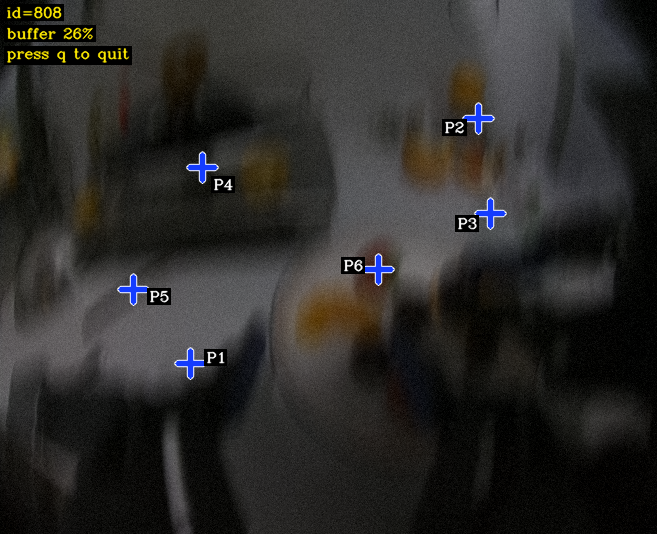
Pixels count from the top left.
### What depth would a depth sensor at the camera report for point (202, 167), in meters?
That's 0.219 m.

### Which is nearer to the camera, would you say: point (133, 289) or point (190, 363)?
Closer: point (190, 363)

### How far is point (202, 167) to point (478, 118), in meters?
Close to 0.605 m.

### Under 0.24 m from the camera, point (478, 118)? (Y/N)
N

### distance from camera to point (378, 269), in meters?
0.174 m.

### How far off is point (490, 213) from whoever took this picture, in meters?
Roughly 0.235 m from the viewpoint.

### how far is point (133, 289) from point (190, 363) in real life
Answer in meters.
0.120 m

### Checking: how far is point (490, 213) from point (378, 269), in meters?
Just about 0.171 m.

